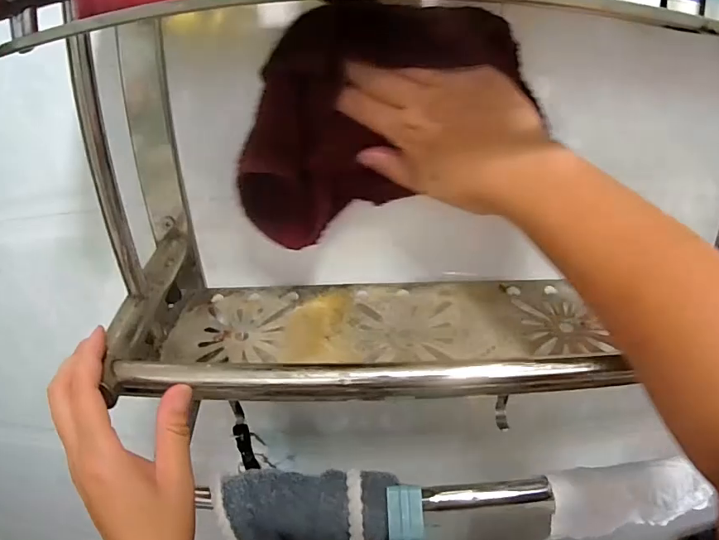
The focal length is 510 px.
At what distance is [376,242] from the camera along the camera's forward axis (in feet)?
1.227

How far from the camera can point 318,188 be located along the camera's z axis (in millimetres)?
304

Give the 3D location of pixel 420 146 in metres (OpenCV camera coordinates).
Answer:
(0.033, -0.071, 0.284)

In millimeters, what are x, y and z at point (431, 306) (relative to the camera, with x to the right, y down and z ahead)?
(49, 25, 346)

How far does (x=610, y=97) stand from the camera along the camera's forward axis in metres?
0.298

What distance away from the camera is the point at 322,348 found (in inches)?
12.61

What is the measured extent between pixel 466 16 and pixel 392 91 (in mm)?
62

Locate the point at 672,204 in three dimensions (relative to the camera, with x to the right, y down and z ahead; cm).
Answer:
(24.1, -5.4, 34.1)

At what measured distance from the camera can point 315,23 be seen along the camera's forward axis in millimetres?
264

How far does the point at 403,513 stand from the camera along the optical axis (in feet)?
1.016

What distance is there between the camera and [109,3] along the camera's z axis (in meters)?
0.188

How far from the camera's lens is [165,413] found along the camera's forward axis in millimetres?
248

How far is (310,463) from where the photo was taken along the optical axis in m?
0.510

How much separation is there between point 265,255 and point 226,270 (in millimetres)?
37
